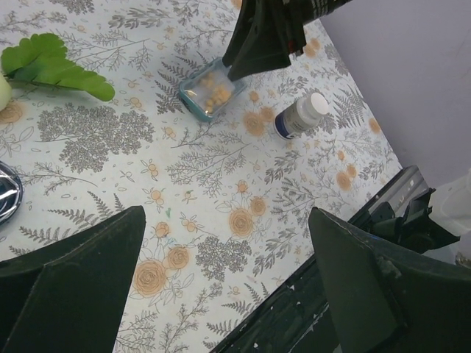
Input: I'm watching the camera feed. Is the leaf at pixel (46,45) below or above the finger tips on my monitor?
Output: The leaf at pixel (46,45) appears above the finger tips in the photo.
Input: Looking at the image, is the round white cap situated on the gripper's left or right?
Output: Easy: right.
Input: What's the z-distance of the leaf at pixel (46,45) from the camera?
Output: Maybe 0.340 m.
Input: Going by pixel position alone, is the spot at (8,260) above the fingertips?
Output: No.
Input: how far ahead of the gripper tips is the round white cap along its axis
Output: 0.290 m forward.
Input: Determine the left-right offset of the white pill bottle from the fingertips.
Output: Something like 0.116 m right.
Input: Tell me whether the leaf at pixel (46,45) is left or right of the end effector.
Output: From what I can see, left.
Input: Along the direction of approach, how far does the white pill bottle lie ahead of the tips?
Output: Estimated 0.286 m.
